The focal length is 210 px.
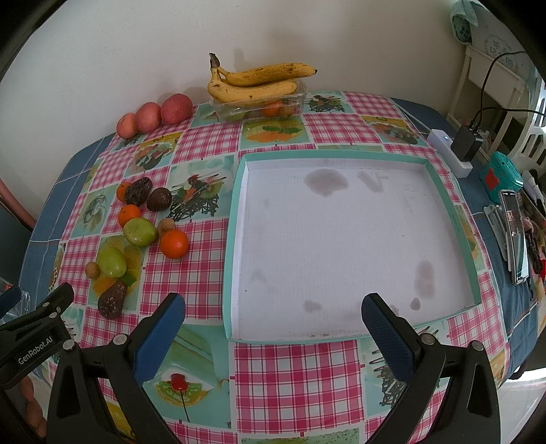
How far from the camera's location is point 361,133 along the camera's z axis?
0.319 m

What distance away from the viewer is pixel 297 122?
0.350m

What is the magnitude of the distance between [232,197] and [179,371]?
0.206 m

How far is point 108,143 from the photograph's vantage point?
438 millimetres

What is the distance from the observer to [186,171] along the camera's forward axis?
31.3cm

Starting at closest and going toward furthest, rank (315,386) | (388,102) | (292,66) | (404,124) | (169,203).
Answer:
(315,386) → (169,203) → (292,66) → (404,124) → (388,102)

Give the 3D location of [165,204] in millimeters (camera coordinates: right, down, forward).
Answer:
(-149, -43, 265)

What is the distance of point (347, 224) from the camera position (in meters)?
0.240

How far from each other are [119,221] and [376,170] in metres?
0.391

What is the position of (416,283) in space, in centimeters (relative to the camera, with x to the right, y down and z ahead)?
(16.6, 5.6, 19.6)

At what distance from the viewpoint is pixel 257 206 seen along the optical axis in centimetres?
26.3

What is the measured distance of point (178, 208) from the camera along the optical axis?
0.280m

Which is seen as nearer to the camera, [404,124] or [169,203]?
[169,203]

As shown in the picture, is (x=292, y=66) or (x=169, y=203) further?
(x=292, y=66)

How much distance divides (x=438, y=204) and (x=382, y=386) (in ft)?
0.840

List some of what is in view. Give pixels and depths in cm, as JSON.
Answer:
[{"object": "tray", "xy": [348, 336], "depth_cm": 18.1}]

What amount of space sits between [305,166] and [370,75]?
38.7cm

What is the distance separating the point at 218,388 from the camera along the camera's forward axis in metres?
0.163
